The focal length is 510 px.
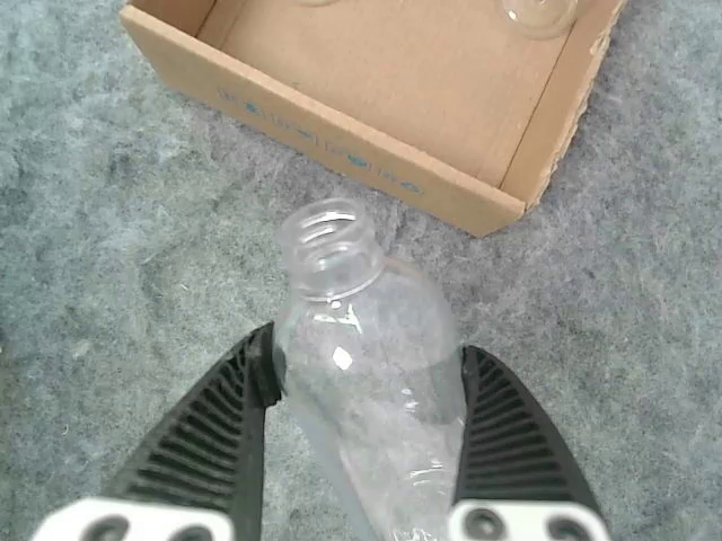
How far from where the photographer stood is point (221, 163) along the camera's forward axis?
228mm

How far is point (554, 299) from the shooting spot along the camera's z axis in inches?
9.00

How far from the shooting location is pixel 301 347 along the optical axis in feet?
0.410

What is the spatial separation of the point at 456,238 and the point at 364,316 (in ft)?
0.378

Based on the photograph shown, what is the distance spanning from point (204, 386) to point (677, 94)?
258 millimetres

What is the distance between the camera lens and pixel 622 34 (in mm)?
253

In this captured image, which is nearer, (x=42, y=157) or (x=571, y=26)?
(x=42, y=157)

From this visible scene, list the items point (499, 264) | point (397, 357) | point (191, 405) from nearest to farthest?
point (191, 405) → point (397, 357) → point (499, 264)

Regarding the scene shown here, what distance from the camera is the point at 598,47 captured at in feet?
0.620

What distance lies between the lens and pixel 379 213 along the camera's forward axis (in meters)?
0.229

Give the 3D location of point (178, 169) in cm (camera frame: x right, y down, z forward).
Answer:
(-8.5, -4.5, 22.6)

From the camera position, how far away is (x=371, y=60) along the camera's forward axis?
0.786 feet

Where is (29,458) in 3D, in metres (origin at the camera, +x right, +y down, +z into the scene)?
(-0.137, 0.075, 0.204)

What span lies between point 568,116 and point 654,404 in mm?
132

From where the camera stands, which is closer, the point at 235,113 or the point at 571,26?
the point at 235,113

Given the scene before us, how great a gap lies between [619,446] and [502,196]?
0.418 feet

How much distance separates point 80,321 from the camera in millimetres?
213
